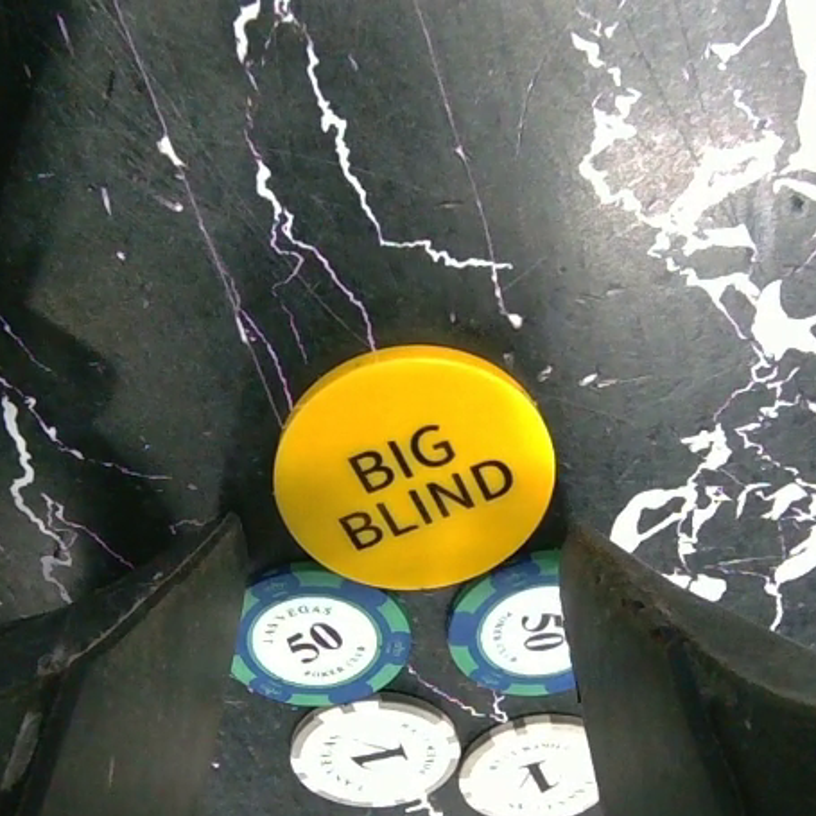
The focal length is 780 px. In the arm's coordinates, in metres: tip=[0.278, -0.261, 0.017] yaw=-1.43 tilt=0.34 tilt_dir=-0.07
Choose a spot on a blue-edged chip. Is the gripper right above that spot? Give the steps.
Blue-edged chip: at (325, 635)
Spot straight below the gripper: (396, 530)
Offset right in the image ≈ -0.015 m
Offset up in the image ≈ -0.026 m
Image right, in the arm's axes = (cos(yaw), sin(yaw)) = (cos(-1.43), sin(-1.43)) = (0.140, -0.990)
Image up, in the arm's axes = (-sin(yaw), cos(yaw)) = (0.990, 0.140)
Move = offset right × image right + offset up × image up = -0.015 × (0.140, -0.990) + (-0.026) × (0.990, 0.140) = (-0.028, 0.011) m
New position = tip + move = (0.278, -0.261) + (-0.028, 0.011) = (0.250, -0.250) m
Length of the move = √((-0.028)² + 0.011²) = 0.030 m
Lined up (within 0.02 m)? 0.030 ≥ 0.02, so no
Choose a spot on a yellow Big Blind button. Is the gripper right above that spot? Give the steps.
Yellow Big Blind button: at (415, 456)
Spot straight below the gripper: (396, 530)
Offset right in the image ≈ 0.004 m
Offset up in the image ≈ 0.020 m
Image right, in the arm's axes = (cos(yaw), sin(yaw)) = (cos(-1.43), sin(-1.43)) = (0.140, -0.990)
Image up, in the arm's axes = (-sin(yaw), cos(yaw)) = (0.990, 0.140)
Move = offset right × image right + offset up × image up = 0.004 × (0.140, -0.990) + 0.020 × (0.990, 0.140) = (0.020, -0.001) m
New position = tip + move = (0.278, -0.261) + (0.020, -0.001) = (0.298, -0.262) m
Length of the move = √(0.020² + (-0.001)²) = 0.02002 m
Lined up (within 0.02 m)? 0.02002 ≥ 0.02, so no
